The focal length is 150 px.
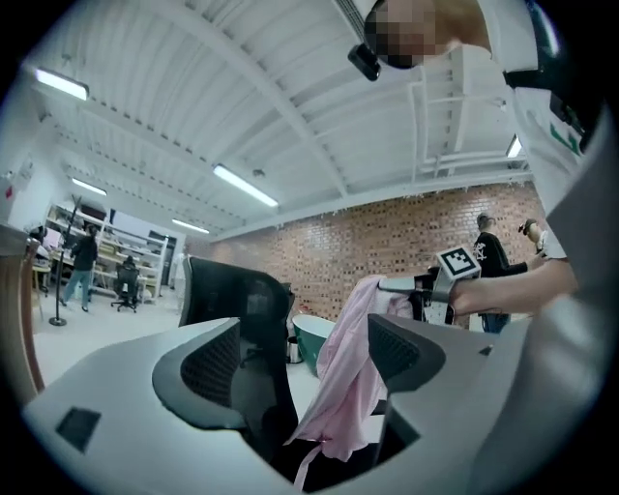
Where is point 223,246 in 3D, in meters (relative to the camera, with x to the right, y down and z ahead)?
(-3.060, 0.007, 4.920)

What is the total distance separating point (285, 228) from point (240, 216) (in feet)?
6.19

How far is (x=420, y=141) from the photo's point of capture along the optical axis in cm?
130.5

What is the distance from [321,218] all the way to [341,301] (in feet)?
5.17

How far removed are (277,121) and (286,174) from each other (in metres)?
1.02

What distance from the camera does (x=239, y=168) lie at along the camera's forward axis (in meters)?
2.31

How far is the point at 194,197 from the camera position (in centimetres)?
317.3

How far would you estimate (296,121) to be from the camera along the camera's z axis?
4.401 feet

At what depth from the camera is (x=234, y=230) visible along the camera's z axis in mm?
4753

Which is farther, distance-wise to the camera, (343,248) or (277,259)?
(277,259)

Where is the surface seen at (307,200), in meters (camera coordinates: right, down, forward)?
(-0.013, -1.025, 3.213)

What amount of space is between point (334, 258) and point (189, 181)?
345.4cm

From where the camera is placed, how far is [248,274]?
0.37 meters

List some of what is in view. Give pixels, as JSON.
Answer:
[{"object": "garment", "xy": [347, 378]}]

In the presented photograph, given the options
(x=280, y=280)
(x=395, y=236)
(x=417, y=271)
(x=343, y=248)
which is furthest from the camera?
(x=280, y=280)

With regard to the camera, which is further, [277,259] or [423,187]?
[277,259]

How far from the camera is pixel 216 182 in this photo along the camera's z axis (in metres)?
2.55

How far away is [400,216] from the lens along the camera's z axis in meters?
2.02
